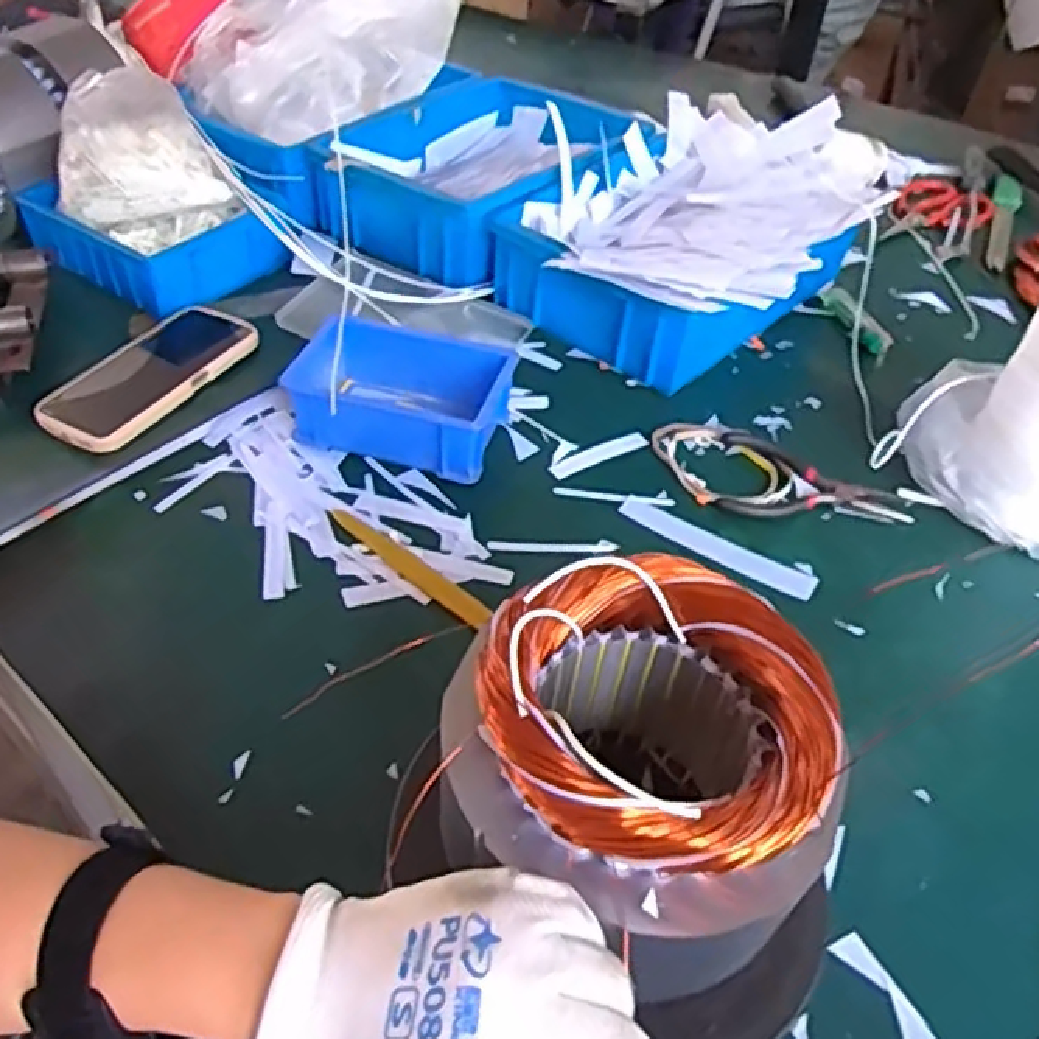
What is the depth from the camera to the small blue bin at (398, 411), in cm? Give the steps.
Edges: (288, 365), (504, 421)
Physical size across the view ≈ 15.9 cm
Size in the image = √((504 − 288)² + (421 − 365)²) = 223 px
Focal length ≈ 890 px
Distance = focal length × physical size / size in the image = 890 × 15.9 / 223 = 63.5 cm
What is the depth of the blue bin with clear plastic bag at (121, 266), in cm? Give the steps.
Edges: (21, 222), (289, 257)
Physical size across the view ≈ 23.1 cm
Size in the image = √((289 − 21)² + (257 − 222)²) = 270 px
Distance = focal length × physical size / size in the image = 890 × 23.1 / 270 = 76.1 cm
